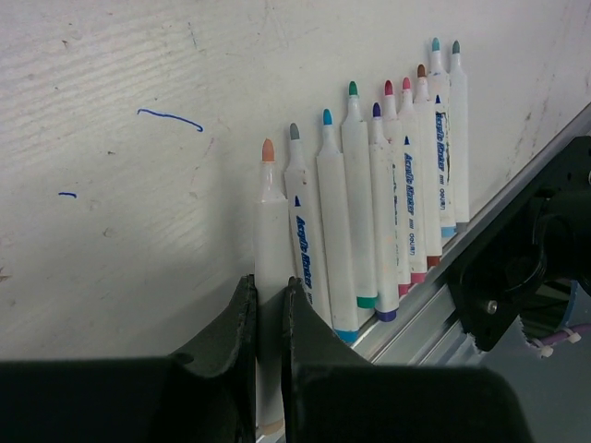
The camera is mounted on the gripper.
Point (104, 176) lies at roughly 124 millimetres from the camera.
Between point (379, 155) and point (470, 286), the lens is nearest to point (379, 155).
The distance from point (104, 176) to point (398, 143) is 136 millimetres.
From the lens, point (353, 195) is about 175 millimetres away.
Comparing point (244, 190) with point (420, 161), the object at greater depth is point (420, 161).
